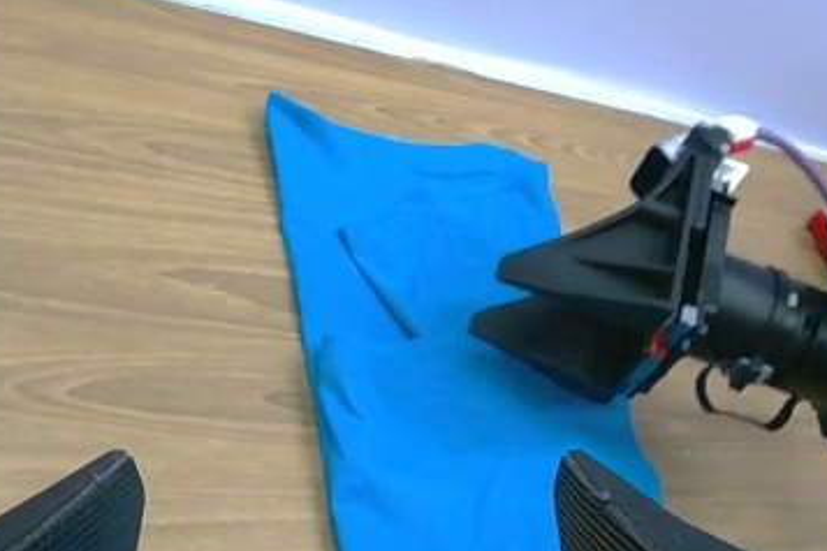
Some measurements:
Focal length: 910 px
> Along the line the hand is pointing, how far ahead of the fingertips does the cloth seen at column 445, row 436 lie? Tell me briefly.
Roughly 7.7 inches.
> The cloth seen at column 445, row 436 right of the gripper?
yep
